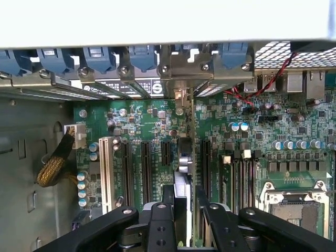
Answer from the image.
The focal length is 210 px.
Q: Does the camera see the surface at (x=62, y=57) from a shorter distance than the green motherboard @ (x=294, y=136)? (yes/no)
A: Yes
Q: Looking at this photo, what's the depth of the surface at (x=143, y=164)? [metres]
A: 0.216 metres
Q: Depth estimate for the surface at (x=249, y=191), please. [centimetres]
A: 21.8 centimetres
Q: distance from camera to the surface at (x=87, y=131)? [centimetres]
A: 21.6 centimetres
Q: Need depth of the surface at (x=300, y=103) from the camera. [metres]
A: 0.214 metres
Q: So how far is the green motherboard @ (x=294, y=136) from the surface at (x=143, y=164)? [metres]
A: 0.161 metres
